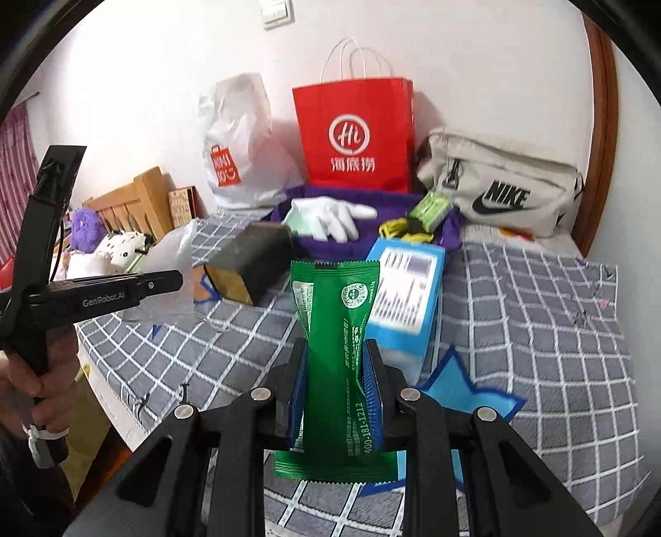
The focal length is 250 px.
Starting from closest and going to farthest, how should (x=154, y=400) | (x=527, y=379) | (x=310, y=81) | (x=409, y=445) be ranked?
(x=409, y=445), (x=527, y=379), (x=154, y=400), (x=310, y=81)

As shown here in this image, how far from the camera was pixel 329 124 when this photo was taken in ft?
1.465

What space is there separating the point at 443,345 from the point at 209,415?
246 millimetres

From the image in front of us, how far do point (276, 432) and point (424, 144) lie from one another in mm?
565

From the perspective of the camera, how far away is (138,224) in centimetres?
101.1

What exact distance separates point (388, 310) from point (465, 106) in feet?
1.689

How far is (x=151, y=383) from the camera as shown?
24.0 cm

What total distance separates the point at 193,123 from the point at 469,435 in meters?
0.987

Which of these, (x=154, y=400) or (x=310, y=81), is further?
(x=310, y=81)

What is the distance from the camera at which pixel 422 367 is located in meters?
0.239

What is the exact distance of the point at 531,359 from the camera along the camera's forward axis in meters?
0.215

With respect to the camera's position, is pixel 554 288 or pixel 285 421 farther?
pixel 554 288

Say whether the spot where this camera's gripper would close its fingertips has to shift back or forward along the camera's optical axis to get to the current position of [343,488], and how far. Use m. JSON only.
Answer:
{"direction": "forward", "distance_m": 0.029}

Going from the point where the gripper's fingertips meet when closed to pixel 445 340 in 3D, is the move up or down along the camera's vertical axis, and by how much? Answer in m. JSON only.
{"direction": "down", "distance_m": 0.029}

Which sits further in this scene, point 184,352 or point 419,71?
point 419,71

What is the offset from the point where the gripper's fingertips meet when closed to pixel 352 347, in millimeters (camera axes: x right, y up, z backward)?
(7, 5, 11)

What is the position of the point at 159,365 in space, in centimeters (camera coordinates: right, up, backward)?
(-23.2, -11.1, -26.3)

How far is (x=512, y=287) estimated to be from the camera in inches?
11.91

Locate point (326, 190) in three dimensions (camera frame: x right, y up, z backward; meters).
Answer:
(-0.022, 0.202, -0.539)

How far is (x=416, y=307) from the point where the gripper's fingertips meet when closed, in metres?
0.125

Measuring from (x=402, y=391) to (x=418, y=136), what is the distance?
0.588 m

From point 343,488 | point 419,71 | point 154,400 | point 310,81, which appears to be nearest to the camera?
point 343,488

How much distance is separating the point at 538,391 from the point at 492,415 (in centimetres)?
21.6

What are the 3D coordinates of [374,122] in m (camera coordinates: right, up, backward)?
(0.073, 0.303, -0.414)

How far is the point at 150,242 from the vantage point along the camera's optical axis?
1027 millimetres

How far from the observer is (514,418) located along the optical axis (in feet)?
0.559

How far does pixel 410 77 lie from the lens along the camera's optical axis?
1.357ft
